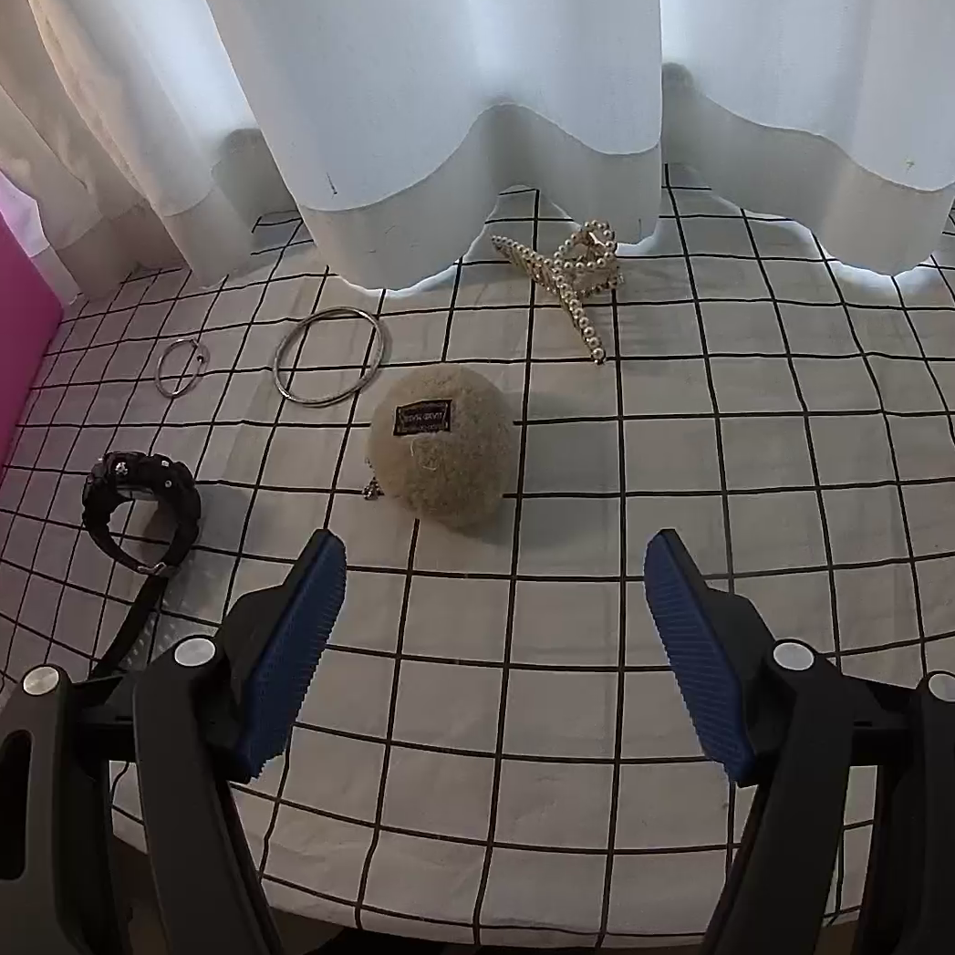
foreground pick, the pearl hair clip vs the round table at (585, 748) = the round table
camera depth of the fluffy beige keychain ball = 9 inches
